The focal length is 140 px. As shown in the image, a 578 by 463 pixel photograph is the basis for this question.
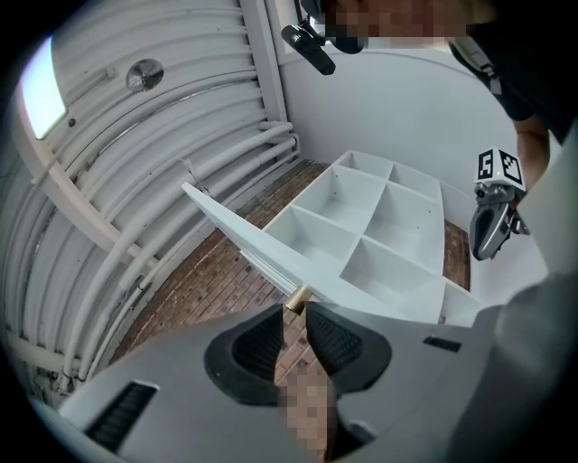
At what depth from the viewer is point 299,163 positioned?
1.484 m

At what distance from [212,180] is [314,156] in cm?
112.0

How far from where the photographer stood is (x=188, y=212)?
763mm

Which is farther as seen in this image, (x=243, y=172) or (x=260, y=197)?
(x=260, y=197)

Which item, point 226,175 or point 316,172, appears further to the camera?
point 316,172

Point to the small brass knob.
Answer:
(296, 297)

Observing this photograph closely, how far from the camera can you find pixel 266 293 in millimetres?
662

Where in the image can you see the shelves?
(370,227)

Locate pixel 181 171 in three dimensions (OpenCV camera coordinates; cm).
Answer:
(-89.2, -50.0, 90.8)

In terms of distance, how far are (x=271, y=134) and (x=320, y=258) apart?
3.347 ft

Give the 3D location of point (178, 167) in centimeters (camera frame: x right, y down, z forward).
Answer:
(-90.6, -52.1, 87.3)

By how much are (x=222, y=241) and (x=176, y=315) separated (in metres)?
0.582

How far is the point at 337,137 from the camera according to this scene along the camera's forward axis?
1.115 m

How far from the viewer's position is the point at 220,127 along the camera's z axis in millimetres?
970

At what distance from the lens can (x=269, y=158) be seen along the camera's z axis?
3.509 ft

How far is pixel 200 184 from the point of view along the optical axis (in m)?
0.823

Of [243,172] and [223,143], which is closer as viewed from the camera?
[243,172]

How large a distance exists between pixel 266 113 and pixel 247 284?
1.651m

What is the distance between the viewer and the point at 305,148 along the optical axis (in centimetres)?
143.0
